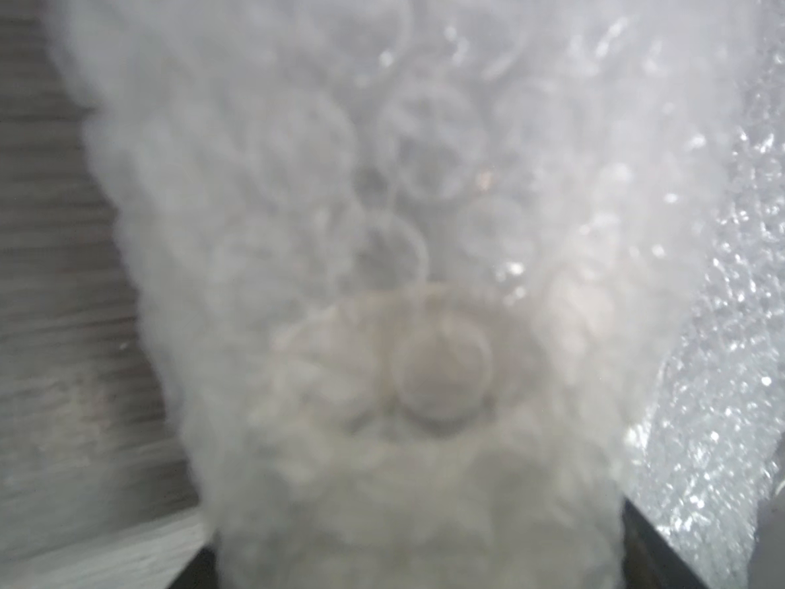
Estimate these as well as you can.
the bubble wrap at pixel column 729, row 385 horizontal side vs hand: Right
the bubble wrap at pixel column 729, row 385 forward offset from the gripper tips along the approach axis: 0.06 meters
